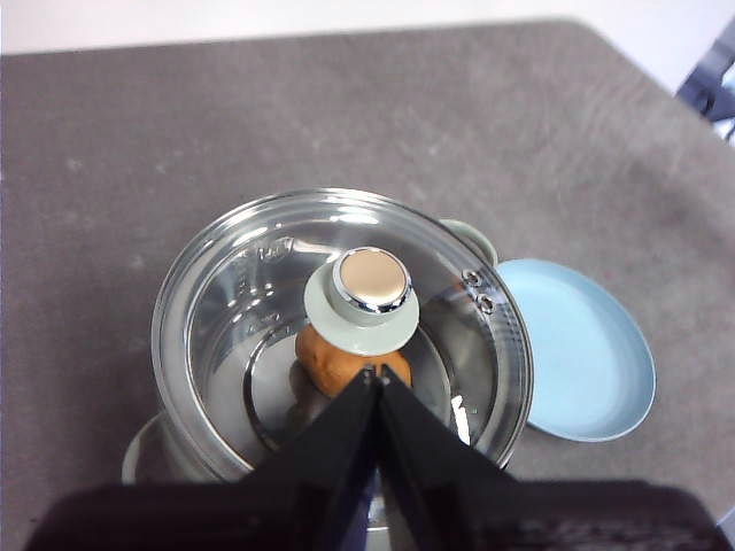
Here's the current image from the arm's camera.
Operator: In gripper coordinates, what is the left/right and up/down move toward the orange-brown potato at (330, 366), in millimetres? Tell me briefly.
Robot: Move 32mm to the left and 113mm down.
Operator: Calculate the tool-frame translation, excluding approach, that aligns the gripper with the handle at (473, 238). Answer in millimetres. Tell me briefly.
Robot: The gripper should go 83mm to the right and 53mm down.
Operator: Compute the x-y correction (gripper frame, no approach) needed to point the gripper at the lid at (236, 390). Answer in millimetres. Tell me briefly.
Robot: Go 110mm to the left and 156mm down.
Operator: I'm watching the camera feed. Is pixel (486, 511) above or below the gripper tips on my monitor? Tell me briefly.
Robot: In the photo, pixel (486, 511) is below the gripper tips.
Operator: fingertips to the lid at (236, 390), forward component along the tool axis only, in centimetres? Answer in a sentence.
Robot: Along the gripper's pointing direction, the lid at (236, 390) lies ahead of the fingertips by 23.6cm.
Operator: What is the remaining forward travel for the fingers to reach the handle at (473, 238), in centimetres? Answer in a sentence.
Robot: Moving straight along its axis, the tool tip reaches the level of the handle at (473, 238) after 31.0cm.
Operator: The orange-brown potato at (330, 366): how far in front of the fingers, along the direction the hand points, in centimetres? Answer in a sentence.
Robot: In the pointing direction, the distance still to close between the jaws and the orange-brown potato at (330, 366) is 20.0cm.
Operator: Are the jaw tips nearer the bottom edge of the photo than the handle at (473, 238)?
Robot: Yes.
